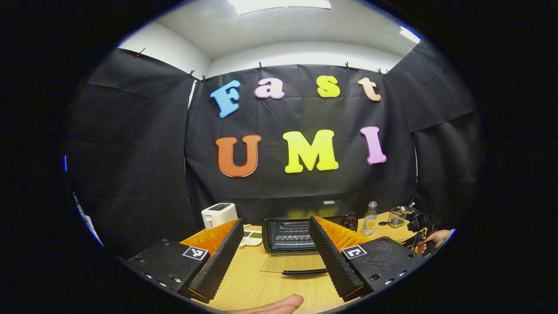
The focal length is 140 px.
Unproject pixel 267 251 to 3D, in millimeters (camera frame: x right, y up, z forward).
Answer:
(-34, -389, 413)

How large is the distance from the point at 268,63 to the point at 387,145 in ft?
4.292

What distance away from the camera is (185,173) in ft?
3.006

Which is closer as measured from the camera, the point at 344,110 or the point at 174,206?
the point at 174,206

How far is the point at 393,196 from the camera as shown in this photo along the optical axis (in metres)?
0.741

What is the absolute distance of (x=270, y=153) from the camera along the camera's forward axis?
35.39 inches

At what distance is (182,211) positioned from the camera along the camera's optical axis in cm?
79.7

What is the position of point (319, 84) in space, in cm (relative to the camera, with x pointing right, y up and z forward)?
(34.8, 69.1, 94.9)

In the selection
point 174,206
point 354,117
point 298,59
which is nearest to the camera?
point 174,206

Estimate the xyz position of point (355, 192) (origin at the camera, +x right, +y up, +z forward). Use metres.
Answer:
(0.521, -0.252, 0.792)

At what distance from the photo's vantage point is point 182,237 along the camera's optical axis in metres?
0.705

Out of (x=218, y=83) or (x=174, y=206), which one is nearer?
(x=174, y=206)

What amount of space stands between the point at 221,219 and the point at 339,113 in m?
1.077

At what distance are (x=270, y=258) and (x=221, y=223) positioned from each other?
0.302 metres

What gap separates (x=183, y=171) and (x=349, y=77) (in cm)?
167.7

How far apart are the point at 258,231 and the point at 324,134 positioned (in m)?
0.795

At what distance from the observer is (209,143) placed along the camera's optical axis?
0.930 metres

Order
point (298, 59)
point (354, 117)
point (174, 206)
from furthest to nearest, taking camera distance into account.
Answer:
point (298, 59) > point (354, 117) > point (174, 206)

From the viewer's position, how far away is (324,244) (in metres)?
0.083

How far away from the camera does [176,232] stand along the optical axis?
679 millimetres

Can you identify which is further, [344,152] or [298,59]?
[298,59]

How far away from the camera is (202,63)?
4.248 ft

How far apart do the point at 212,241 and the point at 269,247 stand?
17.43 inches
